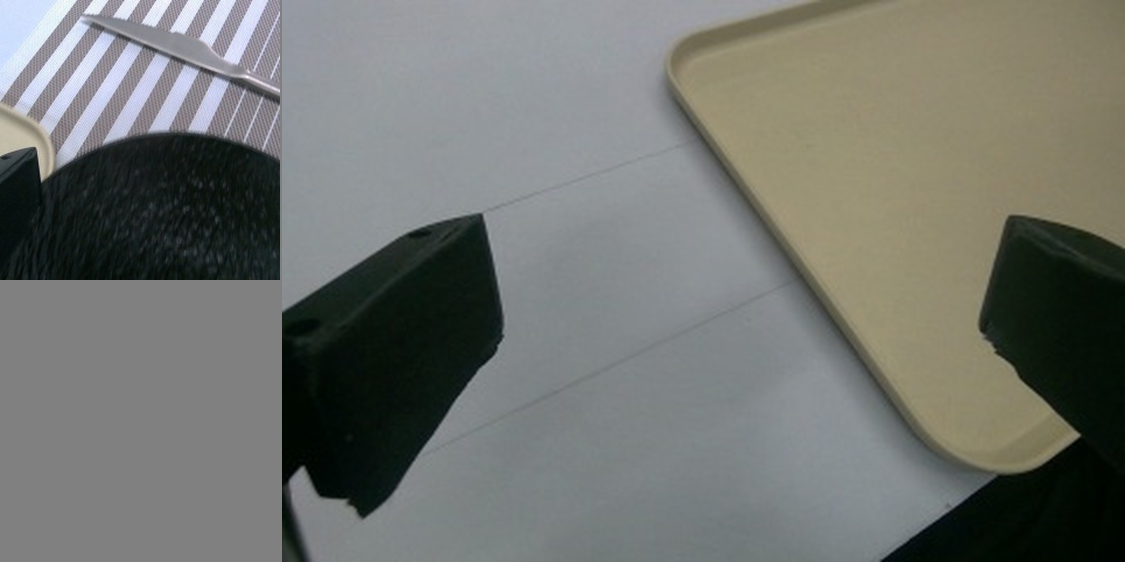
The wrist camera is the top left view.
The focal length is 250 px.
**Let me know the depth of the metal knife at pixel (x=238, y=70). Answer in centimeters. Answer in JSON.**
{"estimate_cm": 17}

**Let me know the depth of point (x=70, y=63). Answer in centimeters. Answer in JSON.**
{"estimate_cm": 18}

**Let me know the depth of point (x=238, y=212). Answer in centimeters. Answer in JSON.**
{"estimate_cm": 13}

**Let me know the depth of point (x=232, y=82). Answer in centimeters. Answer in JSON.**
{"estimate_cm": 18}

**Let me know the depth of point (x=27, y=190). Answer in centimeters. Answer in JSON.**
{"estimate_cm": 8}

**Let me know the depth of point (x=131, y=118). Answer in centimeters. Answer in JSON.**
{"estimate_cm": 17}

